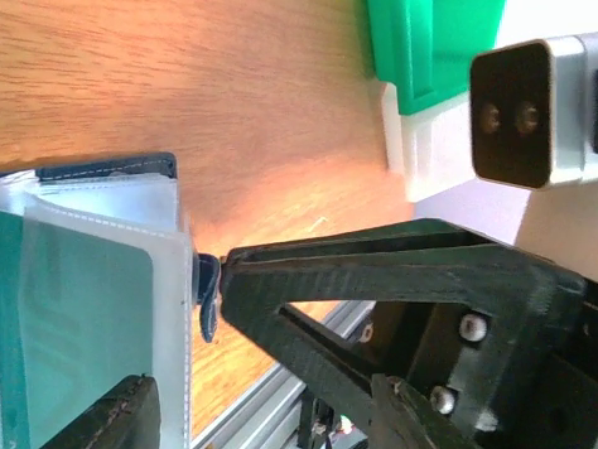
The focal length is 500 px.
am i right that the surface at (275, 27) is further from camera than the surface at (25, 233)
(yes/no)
yes

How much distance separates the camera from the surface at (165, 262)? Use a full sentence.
From where the picture was taken, the surface at (165, 262) is about 8.9 centimeters away.

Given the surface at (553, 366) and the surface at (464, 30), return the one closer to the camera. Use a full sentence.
Between the surface at (553, 366) and the surface at (464, 30), the lens is nearest to the surface at (553, 366).

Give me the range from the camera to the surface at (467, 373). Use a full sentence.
The surface at (467, 373) sits 12.8 centimeters from the camera.

